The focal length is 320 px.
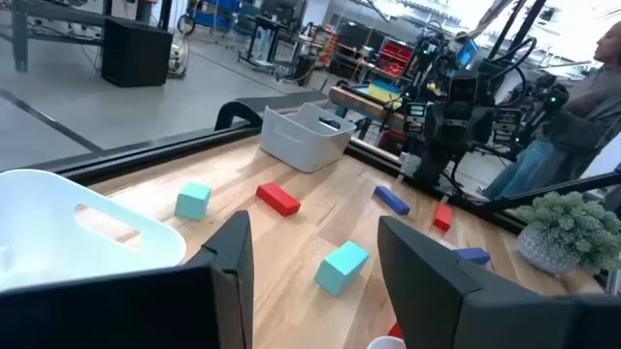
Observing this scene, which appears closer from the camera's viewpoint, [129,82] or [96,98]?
[96,98]

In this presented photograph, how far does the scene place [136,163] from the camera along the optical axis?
395 mm

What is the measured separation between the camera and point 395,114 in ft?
5.392

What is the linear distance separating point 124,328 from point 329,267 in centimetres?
29.3

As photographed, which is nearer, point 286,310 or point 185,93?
point 286,310

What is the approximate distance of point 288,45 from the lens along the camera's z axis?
174.09 inches

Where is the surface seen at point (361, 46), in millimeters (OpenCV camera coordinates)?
(630, -1697, 4040)

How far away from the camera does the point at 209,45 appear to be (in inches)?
192.69

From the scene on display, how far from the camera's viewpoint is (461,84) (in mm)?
524

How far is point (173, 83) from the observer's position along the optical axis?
11.729 feet

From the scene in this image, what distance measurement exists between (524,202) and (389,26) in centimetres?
379.1

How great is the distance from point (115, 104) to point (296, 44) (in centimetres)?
253.6

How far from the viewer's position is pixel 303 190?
0.510m

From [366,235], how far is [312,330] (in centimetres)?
20.1

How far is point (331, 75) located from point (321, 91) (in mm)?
264

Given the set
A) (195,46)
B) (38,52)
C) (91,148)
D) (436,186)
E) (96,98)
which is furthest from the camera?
(195,46)

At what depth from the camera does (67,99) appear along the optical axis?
2429mm

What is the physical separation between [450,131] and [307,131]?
0.256 metres

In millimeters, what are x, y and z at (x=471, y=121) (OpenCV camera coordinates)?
(273, -96, 538)

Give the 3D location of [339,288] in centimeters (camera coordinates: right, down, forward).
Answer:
(2.7, 11.3, 32.1)

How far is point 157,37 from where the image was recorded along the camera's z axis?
3.101 meters

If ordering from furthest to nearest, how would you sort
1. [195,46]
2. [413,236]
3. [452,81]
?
[195,46] → [452,81] → [413,236]

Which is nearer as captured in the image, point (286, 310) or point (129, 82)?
point (286, 310)
